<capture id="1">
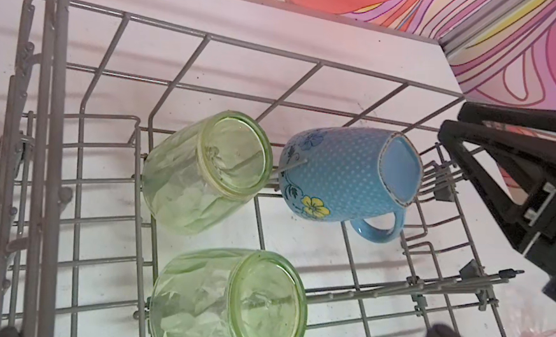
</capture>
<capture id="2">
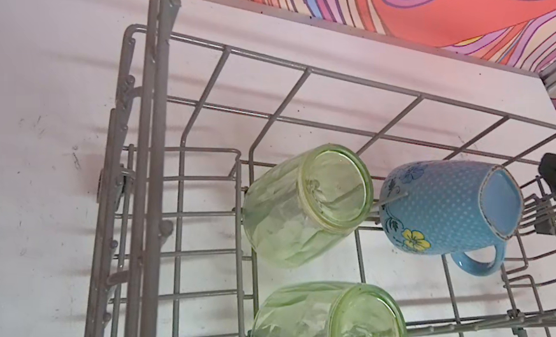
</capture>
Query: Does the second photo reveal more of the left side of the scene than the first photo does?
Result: yes
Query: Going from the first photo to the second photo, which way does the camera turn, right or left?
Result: left
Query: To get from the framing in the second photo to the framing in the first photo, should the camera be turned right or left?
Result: right
